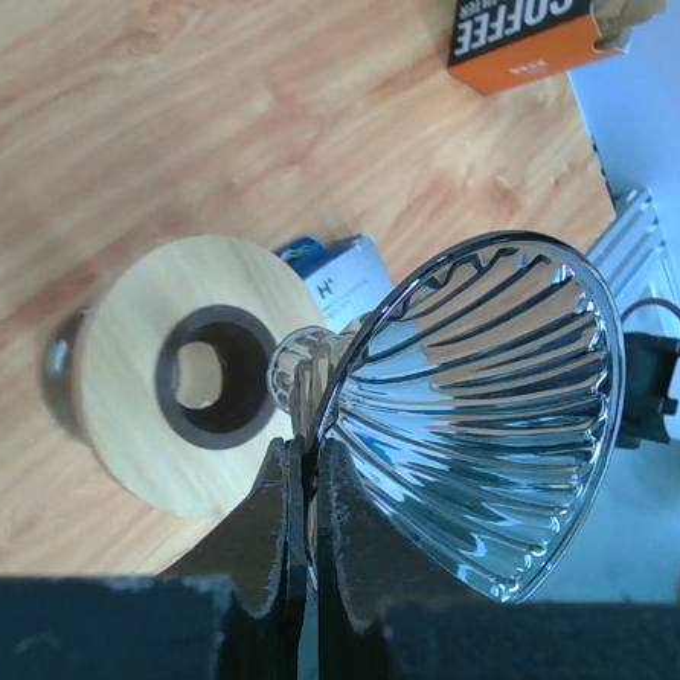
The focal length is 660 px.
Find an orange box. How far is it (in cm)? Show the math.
Location: (522, 38)
Opposite edges: (452, 47), (625, 47)
Size in the image = 625 - 452 = 173 px
True size ≈ 13.6 cm
Depth = focal length · true size / size in the image = 660 · 13.6 / 173 = 51.9 cm
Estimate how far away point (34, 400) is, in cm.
37.0
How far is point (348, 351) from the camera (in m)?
0.141
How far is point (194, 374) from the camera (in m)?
0.288
